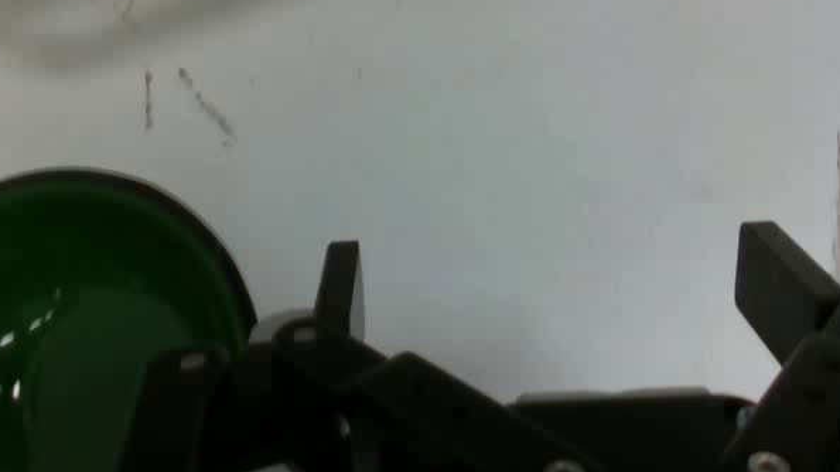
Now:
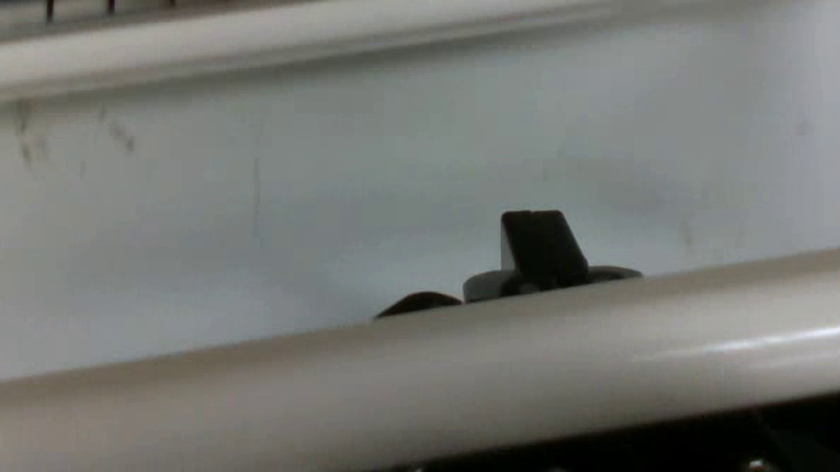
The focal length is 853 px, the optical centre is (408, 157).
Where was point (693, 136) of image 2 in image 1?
out of view
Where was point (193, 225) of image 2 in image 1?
out of view
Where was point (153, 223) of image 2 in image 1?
out of view
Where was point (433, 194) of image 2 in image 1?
out of view
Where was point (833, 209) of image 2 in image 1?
out of view
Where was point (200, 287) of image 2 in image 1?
out of view
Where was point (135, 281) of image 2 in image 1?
out of view
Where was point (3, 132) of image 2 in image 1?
out of view
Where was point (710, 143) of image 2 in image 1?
out of view
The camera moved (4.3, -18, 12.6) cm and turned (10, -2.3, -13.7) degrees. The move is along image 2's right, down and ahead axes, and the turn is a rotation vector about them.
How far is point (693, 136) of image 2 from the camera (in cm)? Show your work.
Match in image 1: out of view, so can't triangulate
Depth ~ 34.4 cm
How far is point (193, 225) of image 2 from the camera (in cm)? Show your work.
Match in image 1: out of view, so can't triangulate
Depth ~ 32.9 cm
